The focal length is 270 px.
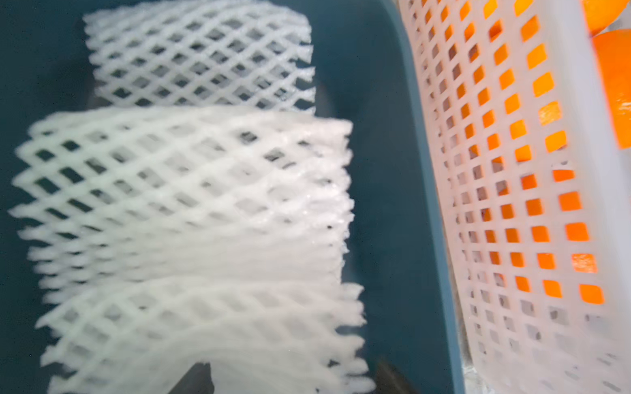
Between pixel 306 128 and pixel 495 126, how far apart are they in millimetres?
101

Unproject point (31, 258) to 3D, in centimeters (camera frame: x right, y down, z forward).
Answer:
(-10.4, 2.1, 9.0)

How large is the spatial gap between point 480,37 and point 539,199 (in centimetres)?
7.4

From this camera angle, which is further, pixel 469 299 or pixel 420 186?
pixel 469 299

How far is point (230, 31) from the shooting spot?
0.397ft

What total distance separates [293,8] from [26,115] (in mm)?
115

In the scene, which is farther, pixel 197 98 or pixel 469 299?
pixel 469 299

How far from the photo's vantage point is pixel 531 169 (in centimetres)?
11.9

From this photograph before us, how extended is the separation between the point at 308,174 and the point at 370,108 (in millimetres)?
71

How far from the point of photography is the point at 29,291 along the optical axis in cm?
8.9

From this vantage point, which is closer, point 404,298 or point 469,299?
point 404,298

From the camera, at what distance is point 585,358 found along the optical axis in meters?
0.106

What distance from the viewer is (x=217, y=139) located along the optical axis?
83mm

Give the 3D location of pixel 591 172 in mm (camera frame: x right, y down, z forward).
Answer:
(83, -7, 90)

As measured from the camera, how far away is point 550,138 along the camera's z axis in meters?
0.111

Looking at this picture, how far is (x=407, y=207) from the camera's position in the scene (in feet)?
0.407

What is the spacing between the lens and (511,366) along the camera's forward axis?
0.146 m

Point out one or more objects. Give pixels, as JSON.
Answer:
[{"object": "white foam net", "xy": [185, 197]}]
